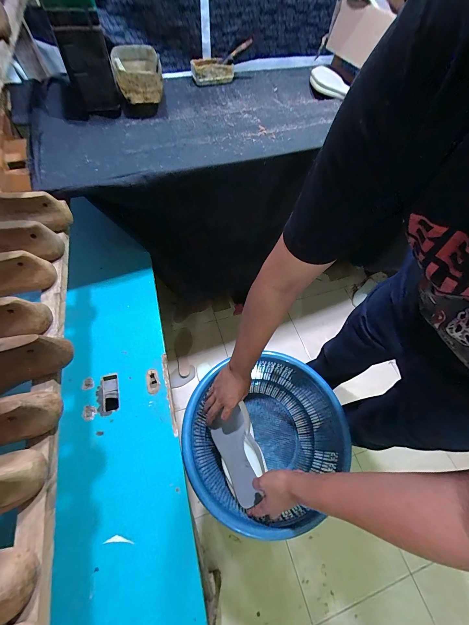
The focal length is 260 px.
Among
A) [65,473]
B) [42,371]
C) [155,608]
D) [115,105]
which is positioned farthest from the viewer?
[115,105]

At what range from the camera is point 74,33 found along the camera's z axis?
1.927 feet

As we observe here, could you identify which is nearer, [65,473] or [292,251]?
[292,251]

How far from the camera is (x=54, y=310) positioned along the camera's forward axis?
43.2cm

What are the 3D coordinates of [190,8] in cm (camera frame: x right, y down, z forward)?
(-13.4, -91.9, 77.6)

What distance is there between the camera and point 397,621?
2.786ft

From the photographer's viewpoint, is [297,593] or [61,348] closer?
[61,348]

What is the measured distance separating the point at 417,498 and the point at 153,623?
0.484m

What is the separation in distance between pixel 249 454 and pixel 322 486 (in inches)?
10.03

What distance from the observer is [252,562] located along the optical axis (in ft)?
2.963

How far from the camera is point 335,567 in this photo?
3.002 ft

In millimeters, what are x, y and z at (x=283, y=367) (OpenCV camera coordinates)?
(136, 153, 711)

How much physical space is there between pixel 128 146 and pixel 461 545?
879 millimetres

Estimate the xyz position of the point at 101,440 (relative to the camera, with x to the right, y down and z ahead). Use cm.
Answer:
(-29.1, 27.9, 56.2)

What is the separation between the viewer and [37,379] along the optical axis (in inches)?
14.64

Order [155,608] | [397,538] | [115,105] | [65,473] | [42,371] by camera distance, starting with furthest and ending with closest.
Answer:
[115,105]
[65,473]
[155,608]
[42,371]
[397,538]

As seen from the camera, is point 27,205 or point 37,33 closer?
point 27,205

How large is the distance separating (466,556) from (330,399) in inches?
15.19

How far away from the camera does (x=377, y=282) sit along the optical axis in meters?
1.439

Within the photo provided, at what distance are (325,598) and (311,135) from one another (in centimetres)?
145.5

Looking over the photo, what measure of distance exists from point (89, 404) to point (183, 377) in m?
0.621

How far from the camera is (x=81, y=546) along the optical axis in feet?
1.520

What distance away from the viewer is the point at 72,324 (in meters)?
0.688
